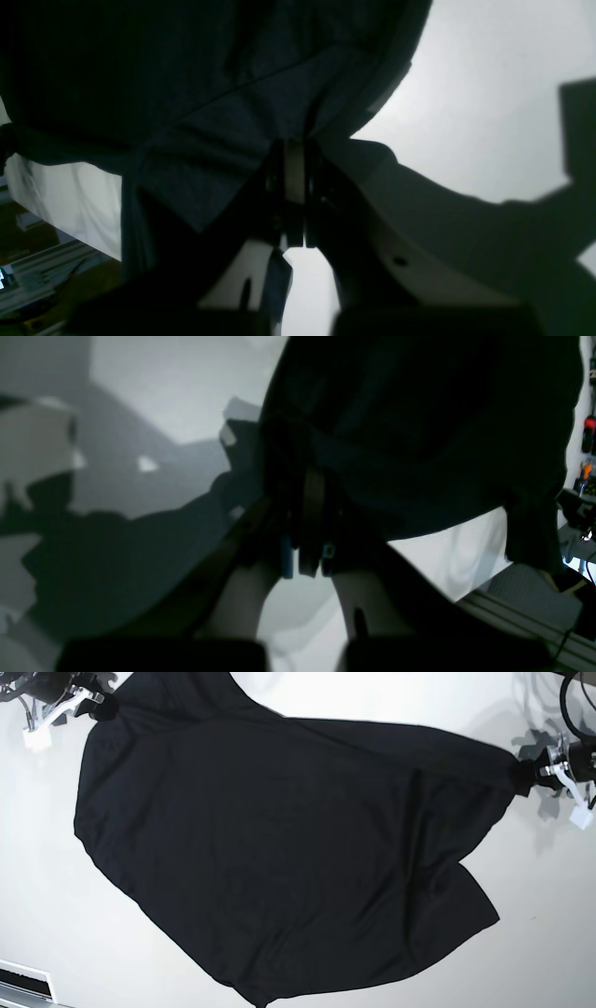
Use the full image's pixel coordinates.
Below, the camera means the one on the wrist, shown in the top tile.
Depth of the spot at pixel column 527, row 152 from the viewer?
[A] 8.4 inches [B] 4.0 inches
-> B
